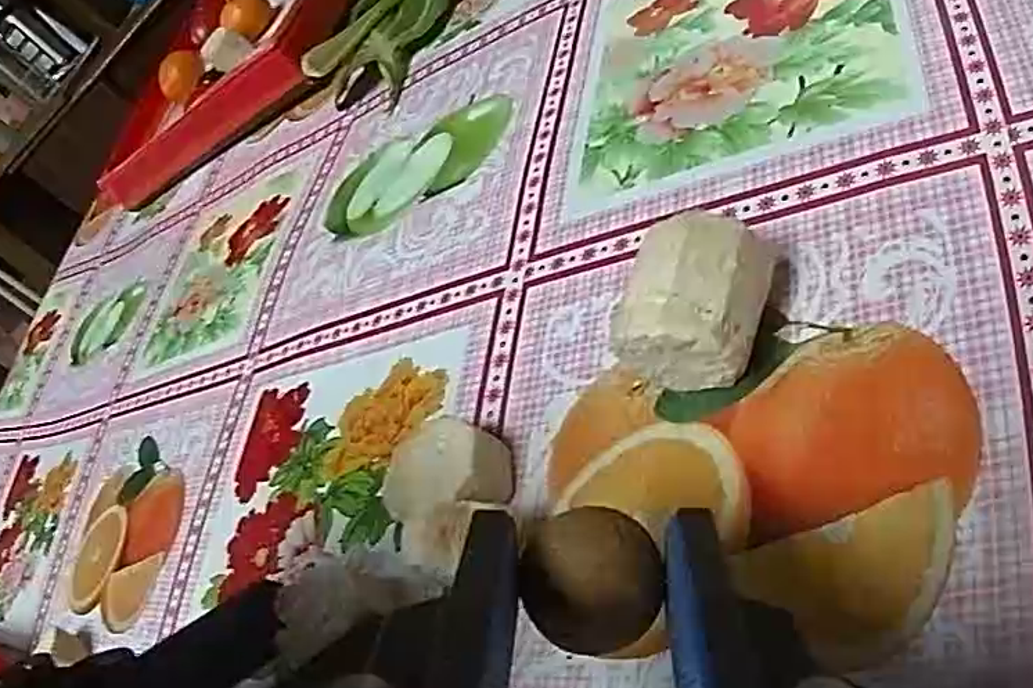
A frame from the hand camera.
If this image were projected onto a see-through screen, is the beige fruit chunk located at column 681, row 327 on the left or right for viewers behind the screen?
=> left
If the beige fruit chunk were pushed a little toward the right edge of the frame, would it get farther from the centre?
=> yes
